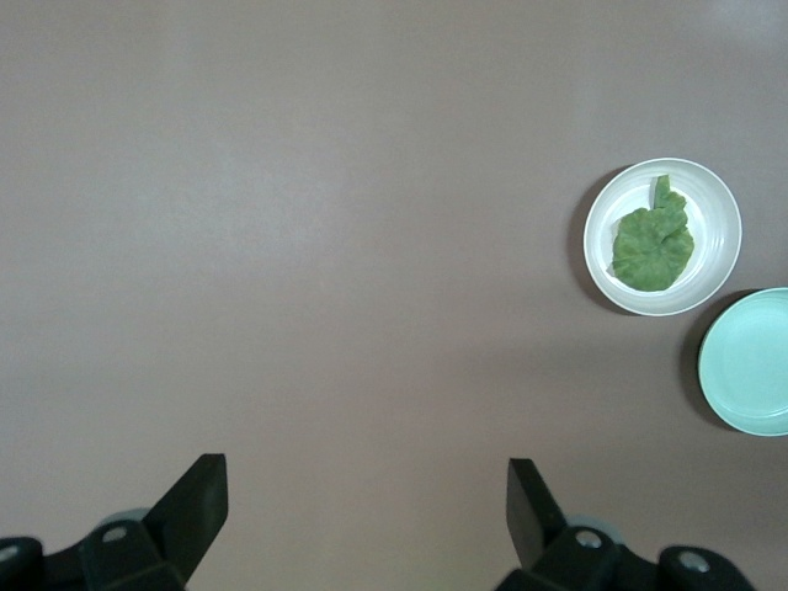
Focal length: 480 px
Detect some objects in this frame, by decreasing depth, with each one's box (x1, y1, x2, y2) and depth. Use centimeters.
- light turquoise plate: [698, 288, 788, 436], 63.5 cm
- green lettuce leaf: [612, 175, 694, 292], 60.9 cm
- white bowl: [584, 158, 742, 316], 60.6 cm

